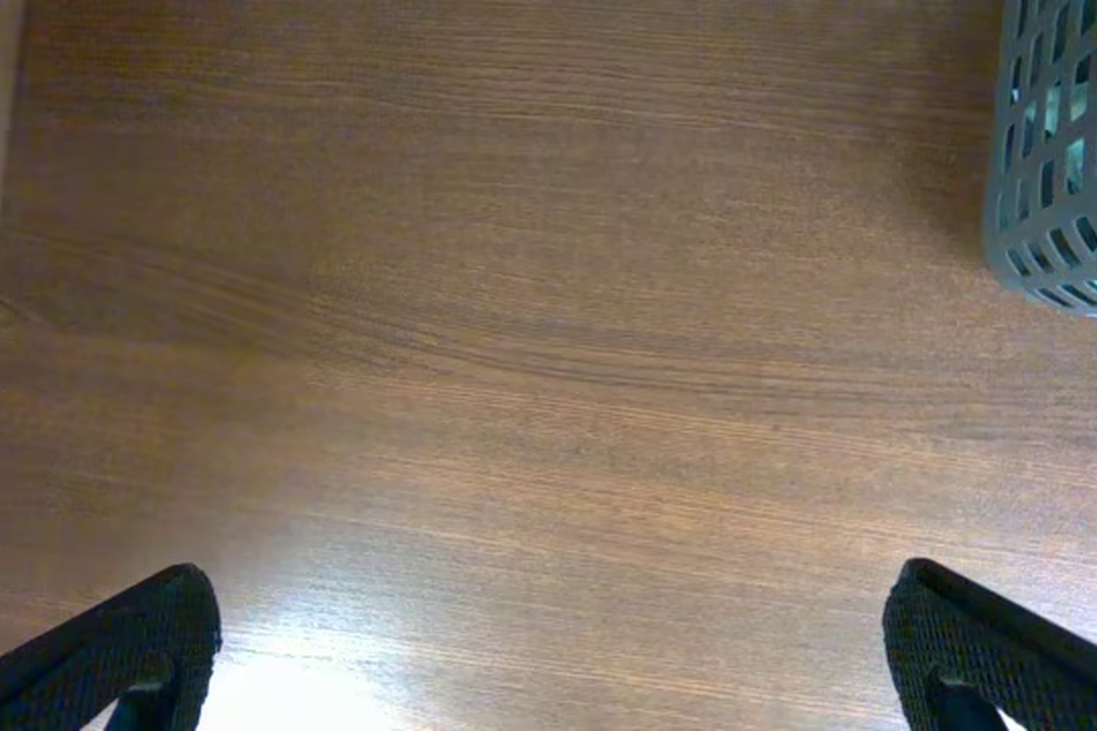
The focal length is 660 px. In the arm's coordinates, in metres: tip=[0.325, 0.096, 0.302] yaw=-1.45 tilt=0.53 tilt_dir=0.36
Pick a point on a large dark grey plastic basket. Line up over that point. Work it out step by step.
Large dark grey plastic basket: pixel (1091, 250)
Spot straight below the gripper: (636, 452)
Offset right in the image: about 0.188 m
Offset up in the image: about 0.093 m
Image right, in the arm's axes = (cos(yaw), sin(yaw)) = (cos(-1.45), sin(-1.45)) = (0.121, -0.993)
Image up, in the arm's axes = (-sin(yaw), cos(yaw)) = (0.993, 0.121)
Move = offset right * image right + offset up * image up = 0.188 * (0.121, -0.993) + 0.093 * (0.993, 0.121) = (0.115, -0.175) m
Target = tip + move = (0.325, 0.096) + (0.115, -0.175) = (0.440, -0.079) m
Distance to move = sqrt(0.115^2 + (-0.175)^2) = 0.209 m
Lined up to begin with (within 0.02 m)? 0.209 >= 0.02, so no
